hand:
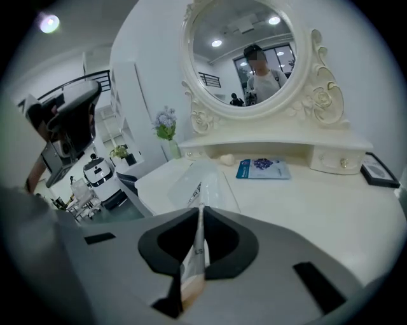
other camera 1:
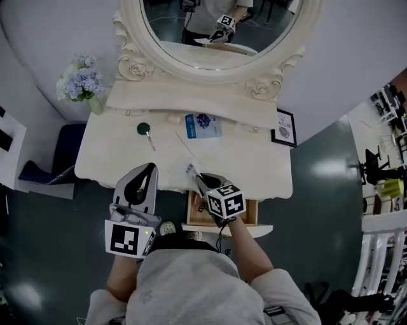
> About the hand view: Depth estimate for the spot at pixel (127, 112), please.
74.5 centimeters.
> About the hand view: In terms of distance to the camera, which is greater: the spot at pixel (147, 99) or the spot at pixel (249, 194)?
The spot at pixel (147, 99) is further away.
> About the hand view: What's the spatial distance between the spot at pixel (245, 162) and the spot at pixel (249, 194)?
roughly 14.4 centimeters
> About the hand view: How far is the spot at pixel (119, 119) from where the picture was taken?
109.1 centimeters or so.
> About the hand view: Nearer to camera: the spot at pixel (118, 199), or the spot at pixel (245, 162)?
The spot at pixel (245, 162).
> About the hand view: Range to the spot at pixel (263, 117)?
About 29.9 centimeters.
